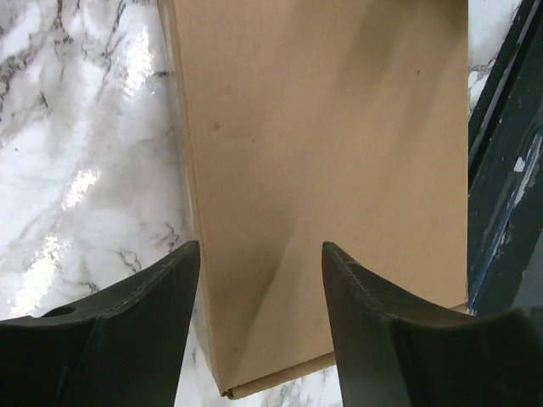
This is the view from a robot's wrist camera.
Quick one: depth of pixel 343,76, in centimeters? Roughly 17.5 centimeters.
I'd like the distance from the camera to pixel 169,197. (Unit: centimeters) Roughly 20.7 centimeters.
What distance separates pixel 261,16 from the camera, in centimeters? Roughly 15.5 centimeters.
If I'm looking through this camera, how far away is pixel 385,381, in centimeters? Roughly 6.6 centimeters.
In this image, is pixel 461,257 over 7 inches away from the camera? Yep.
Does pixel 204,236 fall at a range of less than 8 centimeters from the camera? Nope.
